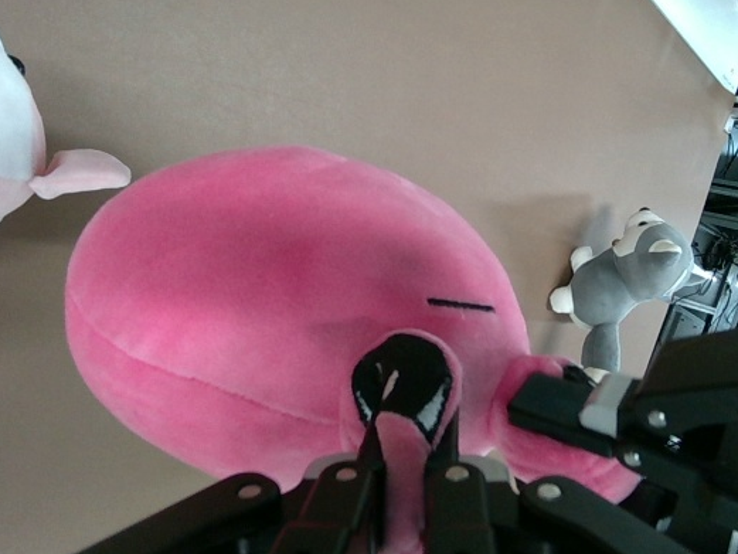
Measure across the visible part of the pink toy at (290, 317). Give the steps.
True span: about 20.5 cm
Edges: (100, 212), (617, 499)
Apparent span = sqrt((617 - 100)^2 + (499 - 212)^2) = 591 px
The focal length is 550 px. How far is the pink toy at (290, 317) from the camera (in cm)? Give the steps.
Distance from the camera = focal length * true span / apparent span = 550 * 20.5 / 591 = 19.1 cm
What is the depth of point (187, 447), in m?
0.176
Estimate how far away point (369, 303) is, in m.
0.179
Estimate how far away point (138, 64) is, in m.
0.391
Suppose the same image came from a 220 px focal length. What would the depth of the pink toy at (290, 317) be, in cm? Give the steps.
Distance from the camera = focal length * true span / apparent span = 220 * 20.5 / 591 = 7.6 cm
